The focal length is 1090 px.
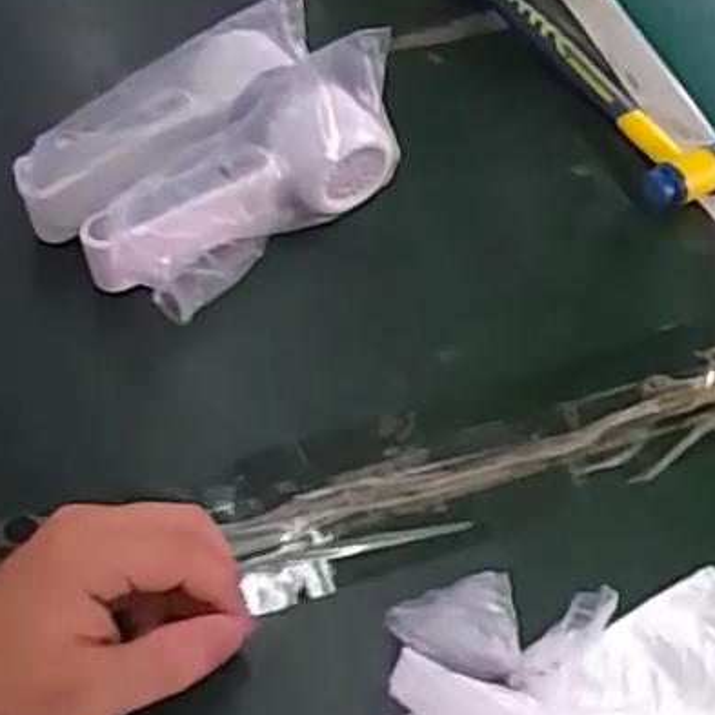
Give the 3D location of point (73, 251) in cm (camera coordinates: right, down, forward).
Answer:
(-14.9, -5.6, 58.2)

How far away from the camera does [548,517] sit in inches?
19.38

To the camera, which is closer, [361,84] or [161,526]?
[161,526]

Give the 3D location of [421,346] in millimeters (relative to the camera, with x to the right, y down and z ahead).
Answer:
(32, -6, 550)

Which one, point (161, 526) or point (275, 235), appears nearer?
point (161, 526)

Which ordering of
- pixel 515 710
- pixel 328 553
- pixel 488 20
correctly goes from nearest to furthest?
pixel 515 710 → pixel 328 553 → pixel 488 20

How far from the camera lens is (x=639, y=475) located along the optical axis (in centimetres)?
50.1

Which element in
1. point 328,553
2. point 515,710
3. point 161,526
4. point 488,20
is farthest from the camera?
point 488,20

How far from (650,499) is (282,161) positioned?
9.73 inches

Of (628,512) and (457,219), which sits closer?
(628,512)

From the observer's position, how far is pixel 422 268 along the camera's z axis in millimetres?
568

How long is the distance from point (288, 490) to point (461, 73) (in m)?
0.30

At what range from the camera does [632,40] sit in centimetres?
69.6

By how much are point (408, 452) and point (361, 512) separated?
3.9 centimetres

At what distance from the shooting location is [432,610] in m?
0.44

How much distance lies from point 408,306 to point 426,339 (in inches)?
0.83

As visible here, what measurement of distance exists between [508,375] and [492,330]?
27mm

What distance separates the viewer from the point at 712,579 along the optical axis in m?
0.41

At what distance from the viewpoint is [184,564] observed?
41.4 centimetres

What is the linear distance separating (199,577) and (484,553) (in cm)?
13.3

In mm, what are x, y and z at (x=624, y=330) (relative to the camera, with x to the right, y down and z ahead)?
(139, -14, 557)

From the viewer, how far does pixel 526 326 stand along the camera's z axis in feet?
1.82

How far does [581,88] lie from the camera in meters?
0.65
